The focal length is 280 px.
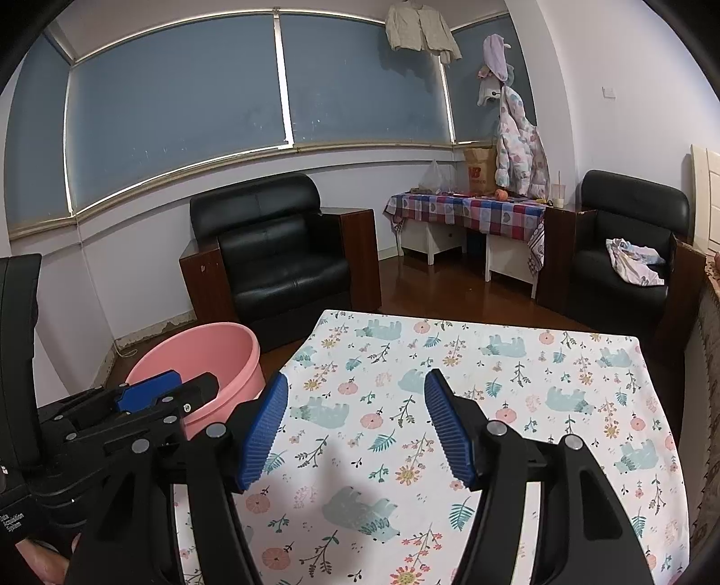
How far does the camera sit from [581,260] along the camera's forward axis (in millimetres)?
973

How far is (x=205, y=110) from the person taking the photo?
3.971 feet

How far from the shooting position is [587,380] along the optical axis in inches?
9.42

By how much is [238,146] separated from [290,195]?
0.498m

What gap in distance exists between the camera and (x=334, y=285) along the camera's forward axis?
1255mm

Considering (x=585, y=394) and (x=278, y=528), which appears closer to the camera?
(x=278, y=528)

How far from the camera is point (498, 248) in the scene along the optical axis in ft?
4.897

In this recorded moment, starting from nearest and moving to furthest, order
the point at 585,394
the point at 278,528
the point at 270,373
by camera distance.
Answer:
the point at 278,528
the point at 585,394
the point at 270,373

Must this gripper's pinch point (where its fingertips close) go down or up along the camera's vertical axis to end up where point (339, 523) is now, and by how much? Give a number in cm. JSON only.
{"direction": "down", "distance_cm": 13.3}

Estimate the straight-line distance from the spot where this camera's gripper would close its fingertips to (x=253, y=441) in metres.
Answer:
0.065

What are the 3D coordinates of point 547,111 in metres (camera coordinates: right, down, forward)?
(1.277, -1.305, 1.184)

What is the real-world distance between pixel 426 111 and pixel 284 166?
1.407 m

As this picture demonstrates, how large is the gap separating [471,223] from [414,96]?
135.8 cm

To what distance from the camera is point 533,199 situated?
59.25 inches

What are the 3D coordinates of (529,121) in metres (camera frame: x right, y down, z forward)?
(1.171, -1.259, 1.311)

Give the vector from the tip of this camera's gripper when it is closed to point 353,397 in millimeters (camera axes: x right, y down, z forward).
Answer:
(-6, 67, 170)

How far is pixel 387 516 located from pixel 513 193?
1.923m

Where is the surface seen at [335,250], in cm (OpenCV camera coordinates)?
(-11.3, -26.8, 133.0)

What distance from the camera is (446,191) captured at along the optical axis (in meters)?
1.800

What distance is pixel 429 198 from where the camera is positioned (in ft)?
5.866

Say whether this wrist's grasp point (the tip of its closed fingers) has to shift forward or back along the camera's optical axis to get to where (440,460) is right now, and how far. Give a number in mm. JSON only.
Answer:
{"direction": "forward", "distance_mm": 81}

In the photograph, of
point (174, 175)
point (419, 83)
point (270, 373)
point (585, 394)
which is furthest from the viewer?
point (419, 83)

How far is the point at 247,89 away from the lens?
4.189 ft

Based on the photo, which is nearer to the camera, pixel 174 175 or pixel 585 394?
pixel 585 394

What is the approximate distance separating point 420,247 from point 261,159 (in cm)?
133.3

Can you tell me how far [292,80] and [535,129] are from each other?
1656 millimetres

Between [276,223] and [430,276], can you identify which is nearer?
[276,223]
